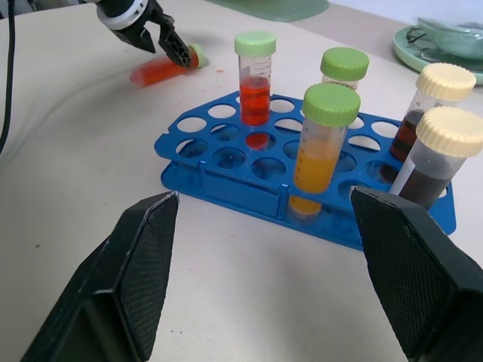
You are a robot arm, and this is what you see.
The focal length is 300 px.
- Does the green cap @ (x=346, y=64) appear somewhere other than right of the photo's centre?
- no
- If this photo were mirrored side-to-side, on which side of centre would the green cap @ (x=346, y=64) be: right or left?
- left
